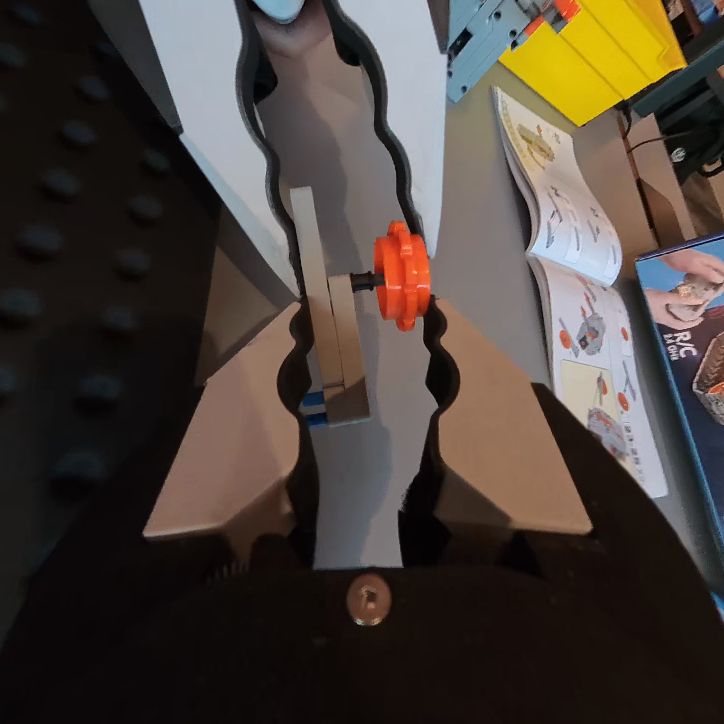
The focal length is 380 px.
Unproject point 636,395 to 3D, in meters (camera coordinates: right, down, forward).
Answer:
(0.236, 0.028, 0.320)

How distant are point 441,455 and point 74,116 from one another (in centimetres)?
16.2

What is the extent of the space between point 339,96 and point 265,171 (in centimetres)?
15.6

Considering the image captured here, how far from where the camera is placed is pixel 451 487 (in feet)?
0.233

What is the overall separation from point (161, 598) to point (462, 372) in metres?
0.072

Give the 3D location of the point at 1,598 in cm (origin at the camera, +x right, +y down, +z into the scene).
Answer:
(-8.4, 5.4, 9.7)

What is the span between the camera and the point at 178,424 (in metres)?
0.084

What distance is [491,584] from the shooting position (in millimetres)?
53

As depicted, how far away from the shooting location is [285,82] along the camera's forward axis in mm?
209

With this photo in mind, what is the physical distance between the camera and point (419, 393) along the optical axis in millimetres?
204

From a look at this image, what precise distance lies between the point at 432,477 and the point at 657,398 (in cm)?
37.2

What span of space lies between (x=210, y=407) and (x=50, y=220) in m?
0.087

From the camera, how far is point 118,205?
130mm

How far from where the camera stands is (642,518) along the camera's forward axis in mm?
64

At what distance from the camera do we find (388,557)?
17.2cm

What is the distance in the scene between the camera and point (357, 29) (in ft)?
0.335

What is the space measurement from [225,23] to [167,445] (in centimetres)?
11.2

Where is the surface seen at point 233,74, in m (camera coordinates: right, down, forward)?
(-0.036, -0.083, 0.105)
